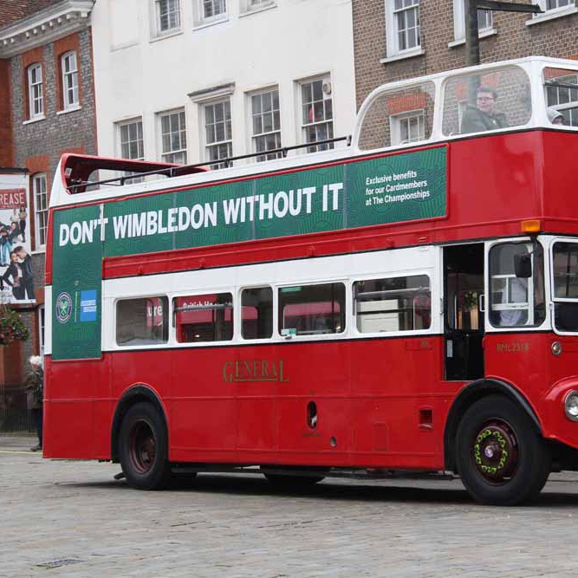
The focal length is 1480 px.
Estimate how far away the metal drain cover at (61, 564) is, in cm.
1053.9
